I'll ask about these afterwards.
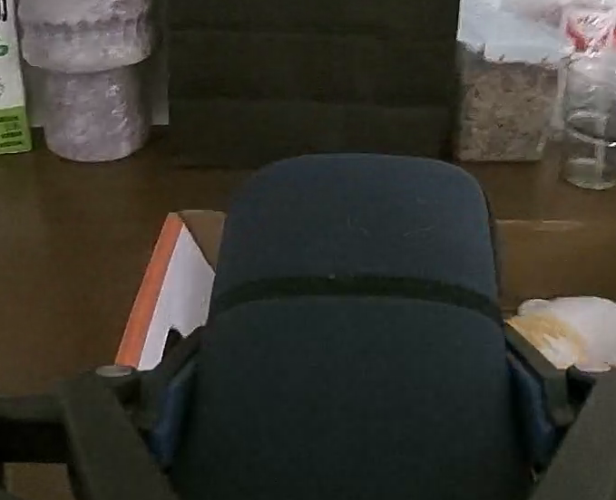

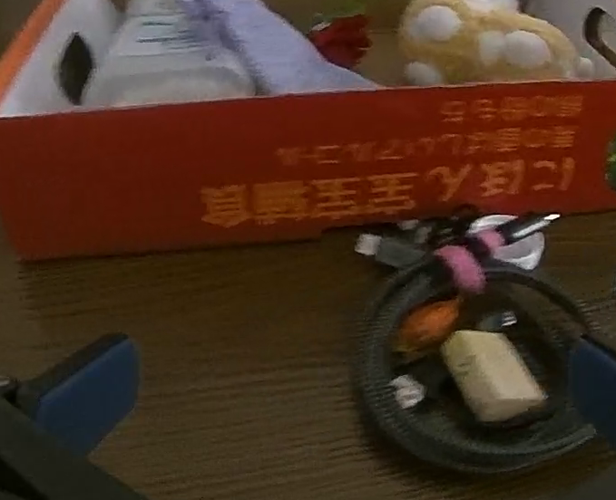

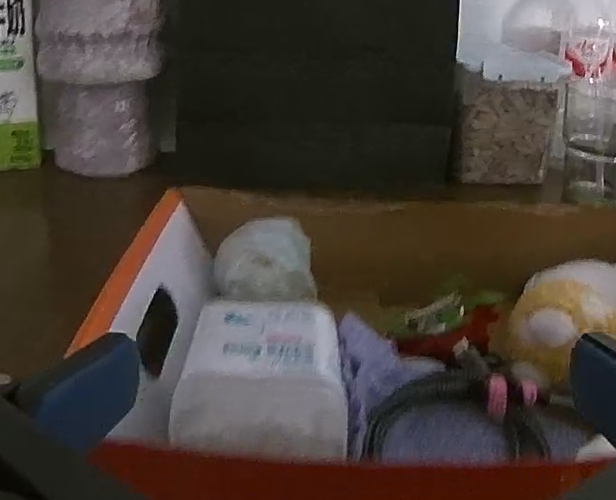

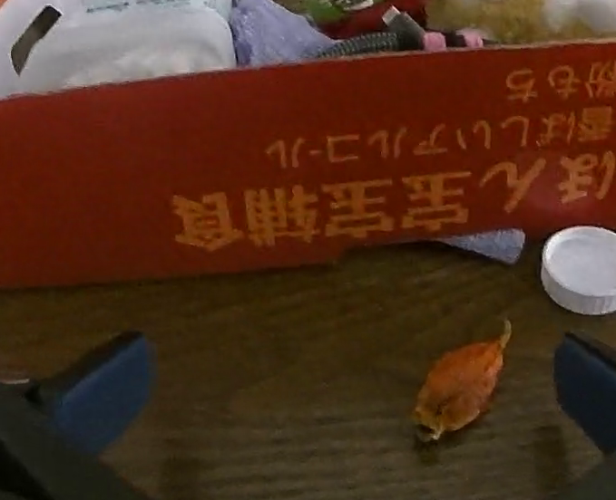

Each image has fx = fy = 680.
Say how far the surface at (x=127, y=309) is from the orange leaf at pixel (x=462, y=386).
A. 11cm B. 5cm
A
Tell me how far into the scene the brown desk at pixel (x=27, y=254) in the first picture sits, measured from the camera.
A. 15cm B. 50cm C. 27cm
B
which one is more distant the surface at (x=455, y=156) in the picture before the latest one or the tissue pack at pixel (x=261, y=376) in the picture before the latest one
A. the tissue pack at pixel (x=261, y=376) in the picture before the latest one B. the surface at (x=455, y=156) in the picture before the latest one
B
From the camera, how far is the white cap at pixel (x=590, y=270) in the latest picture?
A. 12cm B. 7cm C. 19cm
C
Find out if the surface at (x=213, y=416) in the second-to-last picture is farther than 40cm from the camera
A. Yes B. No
B
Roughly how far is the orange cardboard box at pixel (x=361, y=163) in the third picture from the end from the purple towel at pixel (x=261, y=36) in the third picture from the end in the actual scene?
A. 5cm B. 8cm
B
